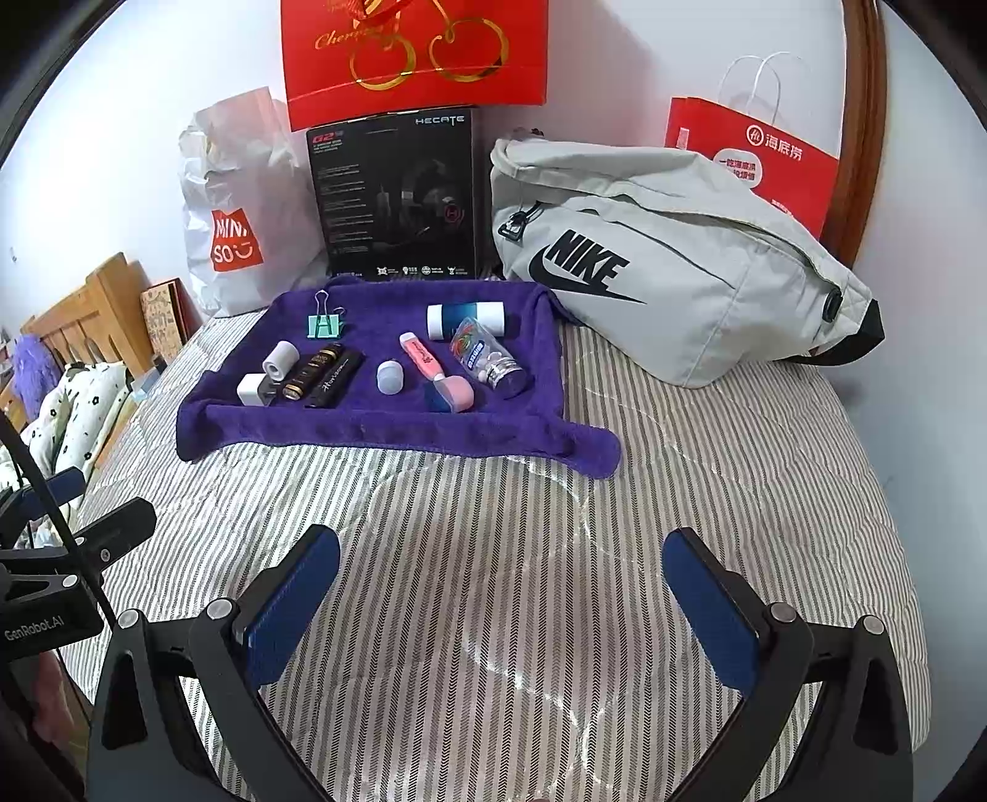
### Measured horizontally, which is nearer the left border of the photo: the teal binder clip or the candy bottle at (490, 361)?
The teal binder clip

### If the picture were reflected across its vertical centre line, is the teal binder clip then to the left or right of the candy bottle at (490, 361)?
Right

